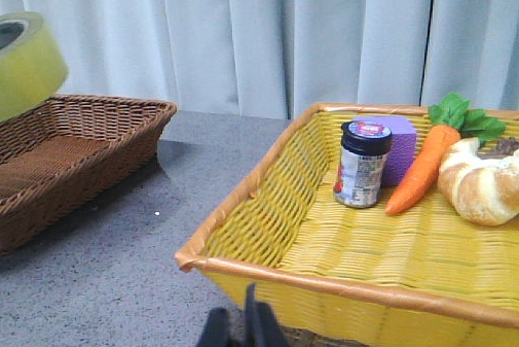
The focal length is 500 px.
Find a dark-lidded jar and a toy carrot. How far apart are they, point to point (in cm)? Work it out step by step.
Dark-lidded jar: pixel (366, 140), depth ~ 48.1 cm
Toy carrot: pixel (455, 123), depth ~ 56.7 cm
Offset across the image ~ 12.5 cm
Depth offset = 56.7 - 48.1 = 8.6 cm
Straight-line distance = sqrt(offset across the image**2 + depth offset**2) = sqrt(12.5**2 + 8.6**2) = 15.2 cm
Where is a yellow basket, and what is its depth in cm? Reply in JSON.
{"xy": [423, 280], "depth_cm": 40.4}
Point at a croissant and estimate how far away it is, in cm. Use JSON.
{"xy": [487, 189], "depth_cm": 45.4}
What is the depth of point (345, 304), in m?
0.300
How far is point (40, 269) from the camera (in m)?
0.468
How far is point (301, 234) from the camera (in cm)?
48.2
